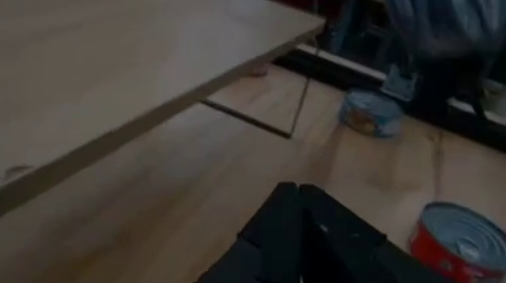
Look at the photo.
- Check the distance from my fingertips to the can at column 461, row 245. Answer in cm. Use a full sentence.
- The can at column 461, row 245 lies roughly 31 cm from the fingertips.
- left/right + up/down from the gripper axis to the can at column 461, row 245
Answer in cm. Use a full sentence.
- Aligning the claw with the can at column 461, row 245 in the gripper's own frame takes 15 cm to the right and 16 cm down.
